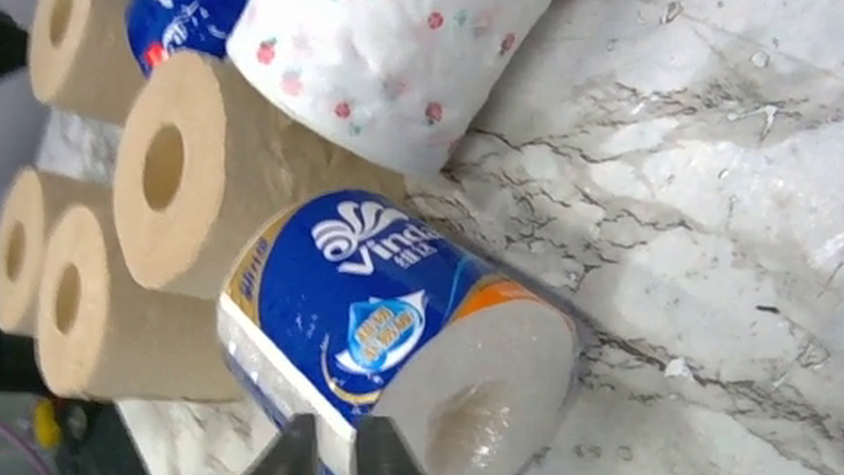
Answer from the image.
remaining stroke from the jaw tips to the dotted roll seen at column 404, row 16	17cm
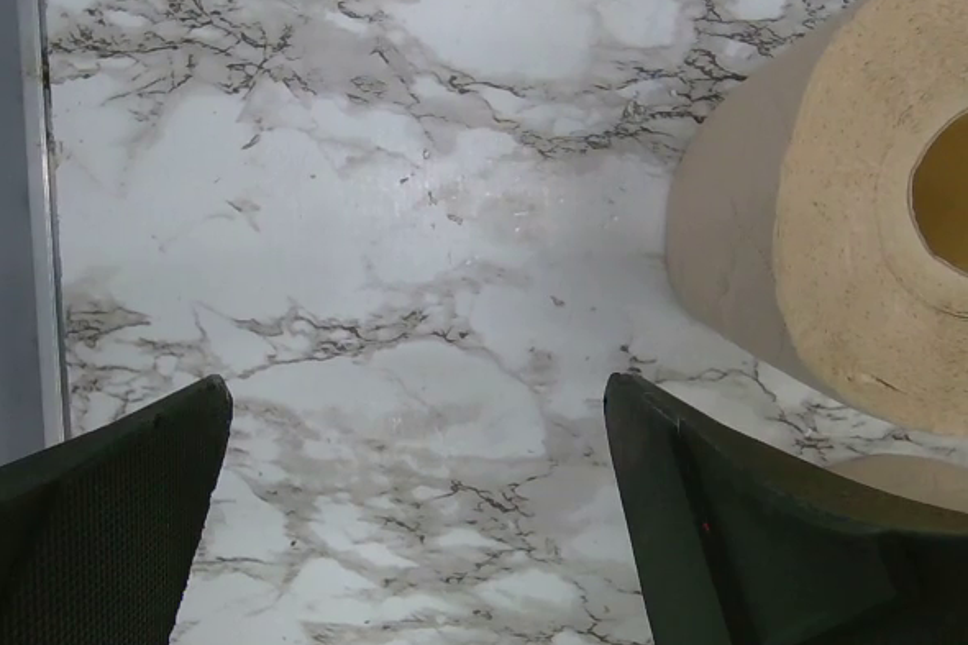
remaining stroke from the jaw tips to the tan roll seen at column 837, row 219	3cm
